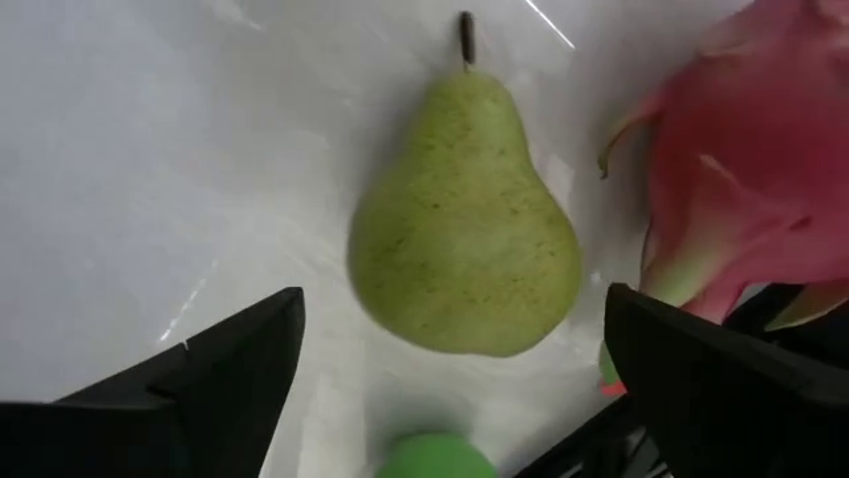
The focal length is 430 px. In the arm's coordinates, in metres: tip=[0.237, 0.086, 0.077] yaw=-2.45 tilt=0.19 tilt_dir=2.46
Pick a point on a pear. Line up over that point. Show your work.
Pear: pixel (464, 252)
Where the gripper would land: (455, 270)
Offset right in the image: about 0.003 m
Offset up in the image: about 0.004 m
Image right, in the arm's axes = (cos(yaw), sin(yaw)) = (cos(-2.45), sin(-2.45)) = (-0.770, -0.638)
Image up, in the arm's axes = (-sin(yaw), cos(yaw)) = (0.638, -0.770)
Move = offset right * image right + offset up * image up = 0.003 * (-0.770, -0.638) + 0.004 * (0.638, -0.770) = (0.000, -0.005) m
New position = tip + move = (0.237, 0.086) + (0.000, -0.005) = (0.237, 0.081) m
Length of the move = sqrt(0.000^2 + (-0.005)^2) = 0.005 m
Lined up to begin with (within 0.02 m)? 0.005 < 0.02, so yes
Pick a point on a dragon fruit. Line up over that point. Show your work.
Dragon fruit: pixel (747, 113)
Where the gripper would land: (455, 270)
Offset right in the image: about 0.086 m
Offset up in the image: about 0.039 m
Image right, in the arm's axes = (cos(yaw), sin(yaw)) = (cos(-2.45), sin(-2.45)) = (-0.770, -0.638)
Image up, in the arm's axes = (-sin(yaw), cos(yaw)) = (0.638, -0.770)
Move = offset right * image right + offset up * image up = 0.086 * (-0.770, -0.638) + 0.039 * (0.638, -0.770) = (-0.041, -0.085) m
New position = tip + move = (0.237, 0.086) + (-0.041, -0.085) = (0.196, 0.001) m
Length of the move = sqrt((-0.041)^2 + (-0.085)^2) = 0.094 m
Lined up to begin with (within 0.02 m)? 0.094 >= 0.02, so no
